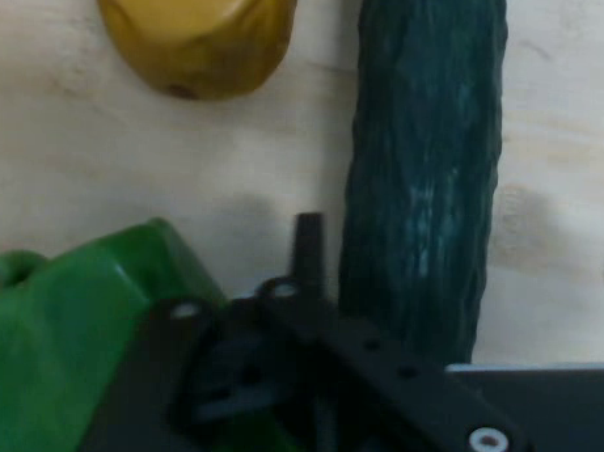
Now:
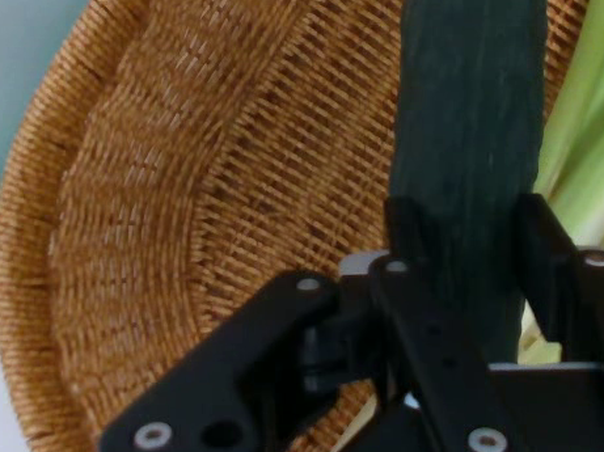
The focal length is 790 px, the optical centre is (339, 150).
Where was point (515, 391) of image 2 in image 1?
on the gripper
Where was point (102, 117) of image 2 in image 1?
out of view
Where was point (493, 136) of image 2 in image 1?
moved
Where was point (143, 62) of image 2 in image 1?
out of view
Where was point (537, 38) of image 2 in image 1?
moved
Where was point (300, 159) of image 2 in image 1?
out of view
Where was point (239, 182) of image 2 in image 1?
out of view
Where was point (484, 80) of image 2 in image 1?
moved
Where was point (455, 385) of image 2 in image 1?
on the gripper
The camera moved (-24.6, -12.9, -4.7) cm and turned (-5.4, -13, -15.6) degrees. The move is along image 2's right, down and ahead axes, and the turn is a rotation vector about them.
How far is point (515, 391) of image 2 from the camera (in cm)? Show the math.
In image 1: it moves with the camera, so can't triangulate
Depth: about 11.5 cm
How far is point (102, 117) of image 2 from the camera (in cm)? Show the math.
In image 1: out of view, so can't triangulate
Depth: about 28.5 cm
